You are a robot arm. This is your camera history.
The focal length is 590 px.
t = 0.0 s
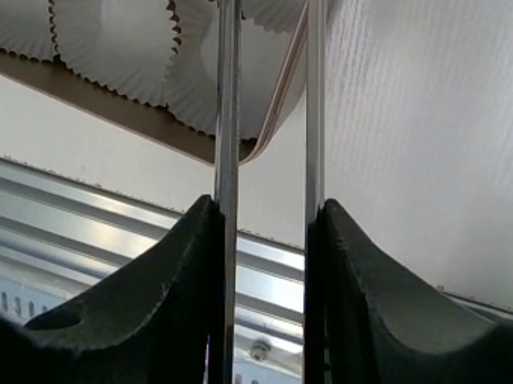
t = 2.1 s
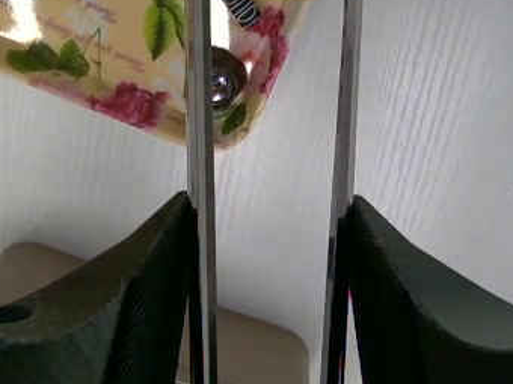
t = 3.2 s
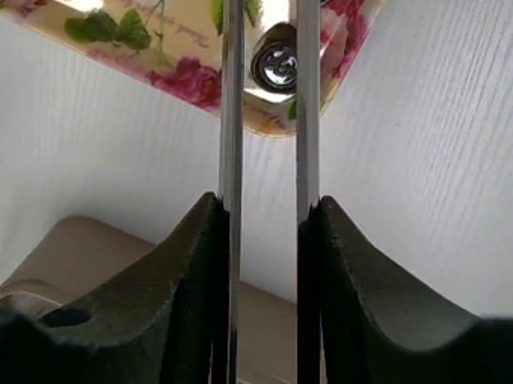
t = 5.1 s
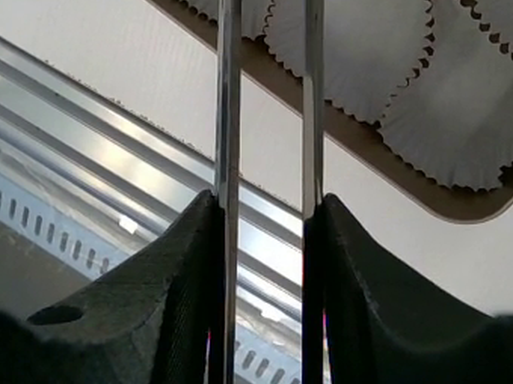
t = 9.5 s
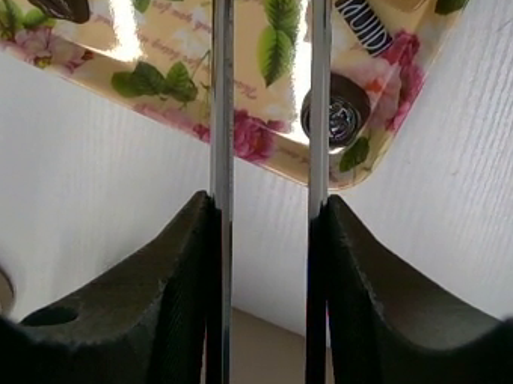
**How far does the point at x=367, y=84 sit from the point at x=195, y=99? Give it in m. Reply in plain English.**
Best guess: 0.075 meters.

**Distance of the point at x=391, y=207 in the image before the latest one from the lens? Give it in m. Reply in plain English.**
0.297 meters, roughly.

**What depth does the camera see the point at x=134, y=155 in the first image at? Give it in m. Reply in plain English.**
Estimated at 0.342 meters.

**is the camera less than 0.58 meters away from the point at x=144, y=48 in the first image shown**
Yes.

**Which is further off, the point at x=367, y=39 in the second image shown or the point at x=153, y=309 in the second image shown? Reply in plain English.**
The point at x=367, y=39 in the second image shown is farther.

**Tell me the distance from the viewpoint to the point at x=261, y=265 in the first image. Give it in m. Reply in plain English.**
Maybe 0.350 meters.

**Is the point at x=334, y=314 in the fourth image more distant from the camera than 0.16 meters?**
No.

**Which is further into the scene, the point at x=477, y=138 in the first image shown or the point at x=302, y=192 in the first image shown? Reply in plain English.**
That would be the point at x=302, y=192 in the first image shown.

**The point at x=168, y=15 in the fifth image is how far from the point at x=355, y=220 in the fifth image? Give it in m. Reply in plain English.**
About 0.155 meters.

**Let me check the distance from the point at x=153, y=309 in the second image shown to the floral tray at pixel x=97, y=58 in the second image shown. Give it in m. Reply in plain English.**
It comes to 0.209 meters.

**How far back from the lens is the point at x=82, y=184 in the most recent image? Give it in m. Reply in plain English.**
It's about 0.296 meters away.

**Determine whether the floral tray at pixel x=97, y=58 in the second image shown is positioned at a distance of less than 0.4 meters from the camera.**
Yes.

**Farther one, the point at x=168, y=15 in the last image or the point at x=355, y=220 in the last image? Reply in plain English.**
The point at x=168, y=15 in the last image is farther.

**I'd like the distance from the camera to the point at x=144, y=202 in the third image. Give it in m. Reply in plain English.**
Roughly 0.305 meters from the viewpoint.

